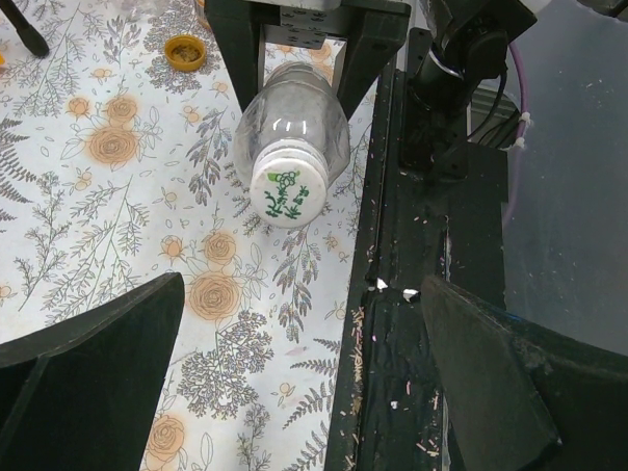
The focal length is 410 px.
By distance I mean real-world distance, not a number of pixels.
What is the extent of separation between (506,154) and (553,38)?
220 mm

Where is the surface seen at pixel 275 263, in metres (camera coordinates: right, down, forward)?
(-0.033, 0.024, 0.346)

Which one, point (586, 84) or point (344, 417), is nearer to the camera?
point (344, 417)

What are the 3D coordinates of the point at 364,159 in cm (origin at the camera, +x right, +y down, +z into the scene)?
(5.0, -7.5, 40.3)

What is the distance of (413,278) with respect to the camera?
0.364 meters

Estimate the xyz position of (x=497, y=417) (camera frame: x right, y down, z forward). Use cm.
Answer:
(4.2, 4.1, 9.3)

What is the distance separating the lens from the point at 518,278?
37.7 centimetres

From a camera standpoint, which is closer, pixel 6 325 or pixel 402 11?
pixel 402 11

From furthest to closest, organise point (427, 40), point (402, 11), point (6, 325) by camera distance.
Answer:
point (427, 40), point (6, 325), point (402, 11)

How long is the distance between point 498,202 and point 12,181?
1.462 ft

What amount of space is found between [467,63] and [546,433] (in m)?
0.336

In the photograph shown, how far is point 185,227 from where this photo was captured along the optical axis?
0.346m

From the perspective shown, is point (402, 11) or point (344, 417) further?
point (344, 417)

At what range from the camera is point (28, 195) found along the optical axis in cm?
33.6

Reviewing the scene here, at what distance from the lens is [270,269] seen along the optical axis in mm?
343

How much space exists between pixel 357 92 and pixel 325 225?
0.155m

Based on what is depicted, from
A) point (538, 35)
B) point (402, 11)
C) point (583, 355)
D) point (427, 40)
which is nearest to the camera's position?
point (583, 355)

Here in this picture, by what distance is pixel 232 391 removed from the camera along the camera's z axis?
30.0 cm

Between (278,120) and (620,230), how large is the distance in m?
0.410

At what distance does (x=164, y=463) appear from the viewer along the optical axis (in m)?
0.275

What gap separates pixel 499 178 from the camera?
0.419 meters

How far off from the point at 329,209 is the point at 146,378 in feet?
0.901

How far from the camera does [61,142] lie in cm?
36.0
